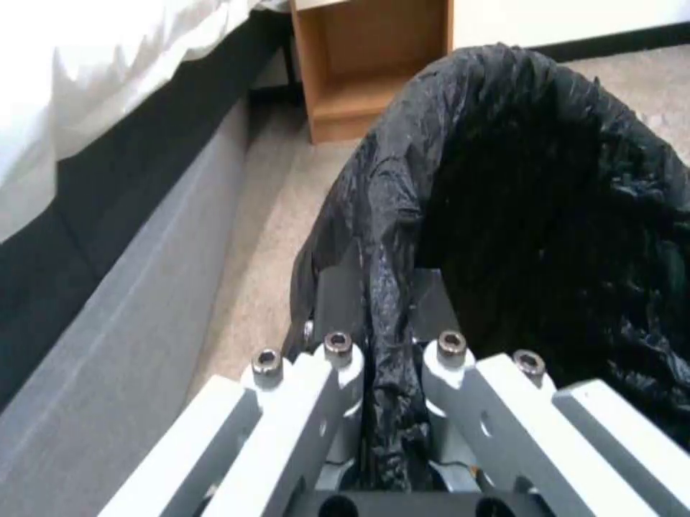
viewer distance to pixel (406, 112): 13.2 cm
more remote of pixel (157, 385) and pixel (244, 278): Pixel (244, 278)
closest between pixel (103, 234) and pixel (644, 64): Pixel (103, 234)
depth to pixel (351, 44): 117.3 cm
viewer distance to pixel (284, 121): 117.9 cm
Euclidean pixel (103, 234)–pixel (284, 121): 82.4 cm
